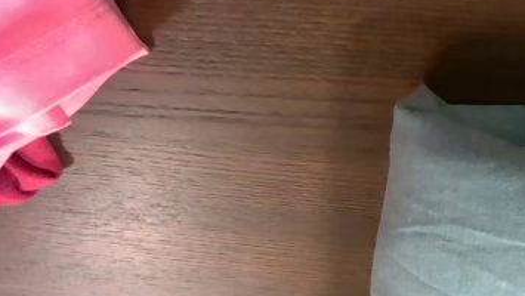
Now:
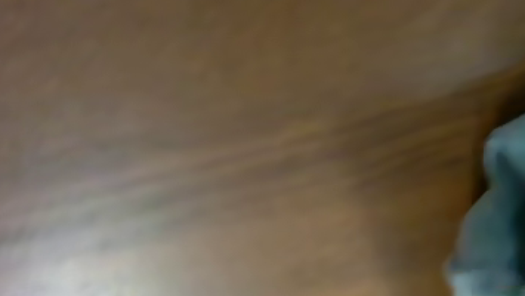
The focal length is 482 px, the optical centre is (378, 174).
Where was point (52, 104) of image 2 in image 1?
out of view
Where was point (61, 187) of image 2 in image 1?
[286, 81]
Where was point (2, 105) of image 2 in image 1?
out of view
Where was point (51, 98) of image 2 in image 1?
out of view
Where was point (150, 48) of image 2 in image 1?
out of view
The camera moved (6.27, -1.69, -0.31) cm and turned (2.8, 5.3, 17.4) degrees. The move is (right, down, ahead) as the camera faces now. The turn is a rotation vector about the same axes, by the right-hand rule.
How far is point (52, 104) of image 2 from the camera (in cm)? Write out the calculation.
In image 1: out of view, so can't triangulate
Depth ≈ 16.9 cm
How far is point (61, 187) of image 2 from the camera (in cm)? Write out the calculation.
In image 1: (286, 81)
Lens distortion: small
Corrected for the turn = (286, 81) rotated by (-2.8, -5.3, -17.4) degrees = (220, 142)
Disparity in x = 220 - 61 = 159 px
Pixels from centre = 220 - 378 = -158 px
Depth = (focal length × move right - pixels from centre × move ahead) / disparity = (482 × 6.27 - (-158) × (-0.31)) / 159 = (3022.14 - 48.98) / 159 = 2973.16 / 159 = 18.7 cm
